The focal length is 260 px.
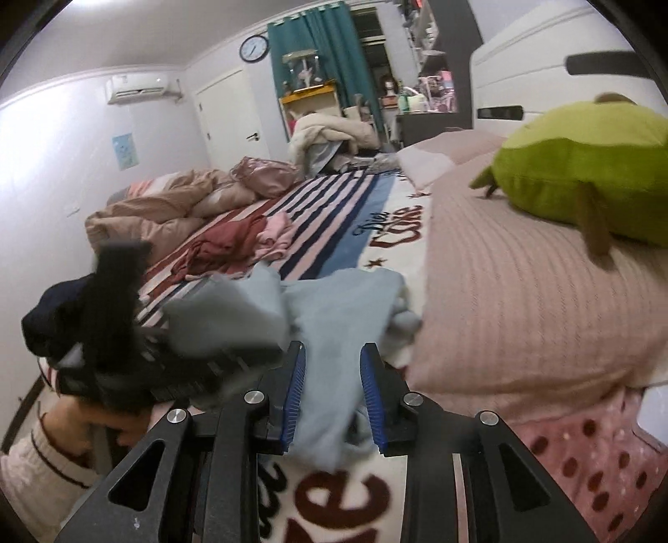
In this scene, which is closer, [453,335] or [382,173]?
[453,335]

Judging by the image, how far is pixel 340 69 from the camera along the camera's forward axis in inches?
82.02

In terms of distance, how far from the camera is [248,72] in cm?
233.8

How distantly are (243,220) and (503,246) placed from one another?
21.76 inches

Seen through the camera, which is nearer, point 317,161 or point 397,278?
point 397,278

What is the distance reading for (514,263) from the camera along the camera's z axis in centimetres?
20.2

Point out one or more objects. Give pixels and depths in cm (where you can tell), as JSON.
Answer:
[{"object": "pink ribbed pillow", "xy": [522, 301], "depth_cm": 16.9}, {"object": "green plush toy", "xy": [585, 176]}, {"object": "bed", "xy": [334, 217], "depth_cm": 70.3}, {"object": "pale blue garment", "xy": [334, 318]}]

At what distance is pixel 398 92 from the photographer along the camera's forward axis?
2199mm

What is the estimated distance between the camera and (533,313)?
15.7 cm

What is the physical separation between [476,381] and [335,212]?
658 millimetres

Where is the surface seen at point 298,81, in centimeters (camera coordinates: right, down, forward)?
(-34.2, -227.3, 221.8)

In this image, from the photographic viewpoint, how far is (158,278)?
2.107 ft

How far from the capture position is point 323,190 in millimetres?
1043

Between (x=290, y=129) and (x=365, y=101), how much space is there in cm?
90.6

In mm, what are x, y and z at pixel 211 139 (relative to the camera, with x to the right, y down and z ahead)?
(-1688, -2068, 2988)

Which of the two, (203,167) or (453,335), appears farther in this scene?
(203,167)

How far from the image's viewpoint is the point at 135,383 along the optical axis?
4.24 inches

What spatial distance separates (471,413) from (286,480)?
0.164 metres
